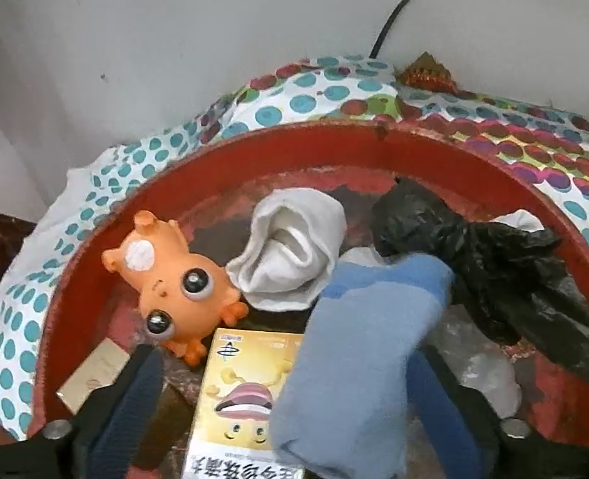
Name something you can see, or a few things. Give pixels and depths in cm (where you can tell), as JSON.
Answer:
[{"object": "black plastic bag", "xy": [487, 262], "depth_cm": 13.1}, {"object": "blue sock", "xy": [350, 374]}, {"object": "yellow box", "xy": [246, 399], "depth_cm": 15.5}, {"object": "small beige box", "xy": [96, 374], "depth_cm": 15.0}, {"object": "rolled white sock", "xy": [293, 255], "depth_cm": 18.0}, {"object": "orange toy animal", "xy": [168, 280], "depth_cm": 18.5}]

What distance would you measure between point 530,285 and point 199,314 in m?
0.15

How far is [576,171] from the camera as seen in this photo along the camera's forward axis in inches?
11.23

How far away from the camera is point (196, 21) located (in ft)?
1.44

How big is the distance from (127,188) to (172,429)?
470mm

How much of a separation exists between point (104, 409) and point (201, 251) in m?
0.18

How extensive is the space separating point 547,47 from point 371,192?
11.23 inches

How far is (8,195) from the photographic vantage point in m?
1.00

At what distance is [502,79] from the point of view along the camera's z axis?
14.56 inches

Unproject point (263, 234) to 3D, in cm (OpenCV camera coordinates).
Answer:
(-1.5, -0.2, 18.8)

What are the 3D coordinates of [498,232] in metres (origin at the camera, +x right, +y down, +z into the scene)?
(0.077, -0.003, 0.132)

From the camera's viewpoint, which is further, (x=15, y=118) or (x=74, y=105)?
(x=15, y=118)

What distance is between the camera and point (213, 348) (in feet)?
0.57

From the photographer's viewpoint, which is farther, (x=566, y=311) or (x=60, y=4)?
(x=60, y=4)

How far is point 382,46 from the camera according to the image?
397mm

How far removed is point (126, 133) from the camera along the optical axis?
63.8 cm

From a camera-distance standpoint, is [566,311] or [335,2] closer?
[566,311]

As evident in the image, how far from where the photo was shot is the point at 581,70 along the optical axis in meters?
0.32
